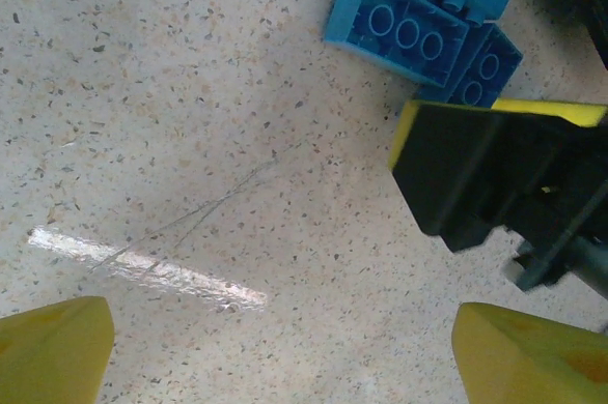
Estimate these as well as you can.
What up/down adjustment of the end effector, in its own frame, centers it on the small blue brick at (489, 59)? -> 30 millimeters up
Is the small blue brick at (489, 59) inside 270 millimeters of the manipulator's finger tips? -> yep
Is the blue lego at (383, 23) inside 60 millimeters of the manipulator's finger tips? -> nope
